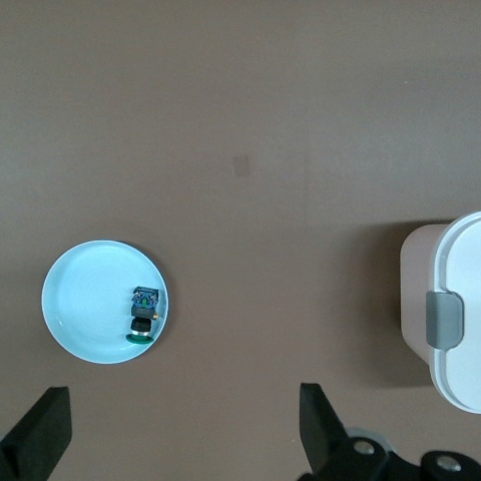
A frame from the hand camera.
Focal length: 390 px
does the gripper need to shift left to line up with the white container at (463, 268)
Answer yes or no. No
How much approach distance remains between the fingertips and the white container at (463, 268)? 26.1 cm
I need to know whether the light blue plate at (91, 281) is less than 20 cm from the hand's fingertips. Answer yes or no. No
